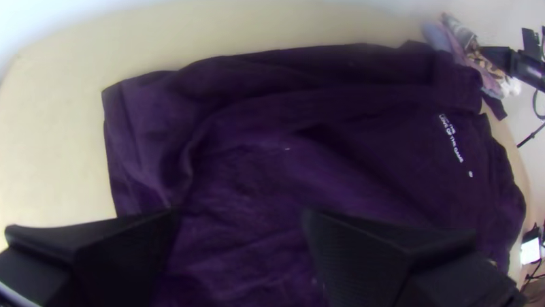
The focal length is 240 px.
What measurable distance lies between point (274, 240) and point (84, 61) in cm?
31.3

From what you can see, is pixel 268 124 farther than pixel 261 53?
No

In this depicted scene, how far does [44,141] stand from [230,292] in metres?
0.242

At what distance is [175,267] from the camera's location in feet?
0.489

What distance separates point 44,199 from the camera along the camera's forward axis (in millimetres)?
139

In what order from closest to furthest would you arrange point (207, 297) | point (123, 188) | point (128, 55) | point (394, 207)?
point (207, 297) < point (123, 188) < point (394, 207) < point (128, 55)

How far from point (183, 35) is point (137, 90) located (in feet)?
0.444

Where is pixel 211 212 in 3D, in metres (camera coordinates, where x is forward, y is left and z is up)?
(0.175, 0.047, -0.046)

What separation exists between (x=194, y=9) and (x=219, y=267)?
0.349 meters

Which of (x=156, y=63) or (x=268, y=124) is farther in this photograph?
(x=156, y=63)

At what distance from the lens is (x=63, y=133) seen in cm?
17.2

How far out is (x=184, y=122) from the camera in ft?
0.545

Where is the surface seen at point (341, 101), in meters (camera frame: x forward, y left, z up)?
(0.226, -0.071, 0.052)

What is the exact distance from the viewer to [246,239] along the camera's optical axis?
171mm

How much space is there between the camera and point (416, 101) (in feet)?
0.910

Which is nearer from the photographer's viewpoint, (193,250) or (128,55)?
(193,250)

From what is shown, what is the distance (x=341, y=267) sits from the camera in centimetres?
7.8

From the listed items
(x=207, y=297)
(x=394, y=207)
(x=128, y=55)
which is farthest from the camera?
(x=128, y=55)

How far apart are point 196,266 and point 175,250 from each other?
2.0 cm

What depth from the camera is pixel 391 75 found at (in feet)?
0.941

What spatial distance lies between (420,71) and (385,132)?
0.528 ft

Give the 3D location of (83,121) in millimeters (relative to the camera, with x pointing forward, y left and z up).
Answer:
(183, 194, 34)

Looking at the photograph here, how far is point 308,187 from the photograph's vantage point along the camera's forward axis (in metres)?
0.199
